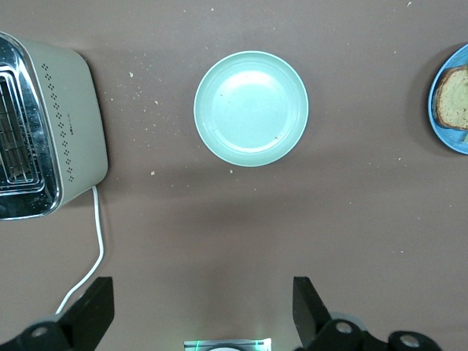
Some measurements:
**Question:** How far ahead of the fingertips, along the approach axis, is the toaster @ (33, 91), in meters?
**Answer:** Approximately 0.231 meters

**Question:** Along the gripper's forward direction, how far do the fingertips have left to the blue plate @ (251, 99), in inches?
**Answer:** Approximately 15.4 inches

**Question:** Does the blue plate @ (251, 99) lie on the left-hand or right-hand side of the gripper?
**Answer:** Right

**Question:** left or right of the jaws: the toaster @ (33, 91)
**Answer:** Left

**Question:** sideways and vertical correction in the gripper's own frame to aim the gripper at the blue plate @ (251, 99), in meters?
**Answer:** 0.059 meters to the right / 0.149 meters up

